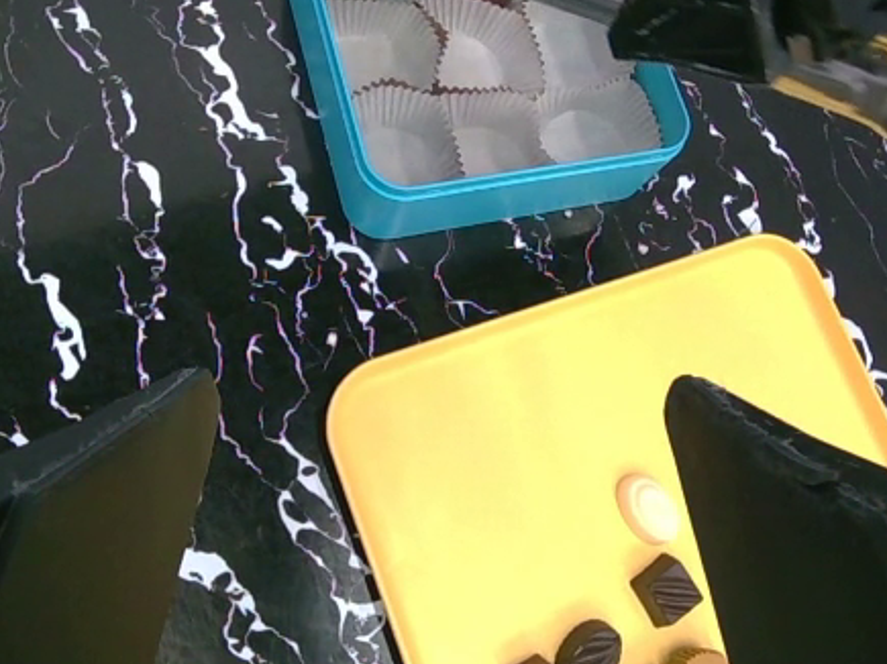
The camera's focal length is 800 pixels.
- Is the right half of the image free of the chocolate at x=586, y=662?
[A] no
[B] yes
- A
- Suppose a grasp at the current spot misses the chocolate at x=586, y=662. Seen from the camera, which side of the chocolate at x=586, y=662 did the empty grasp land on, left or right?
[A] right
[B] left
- B
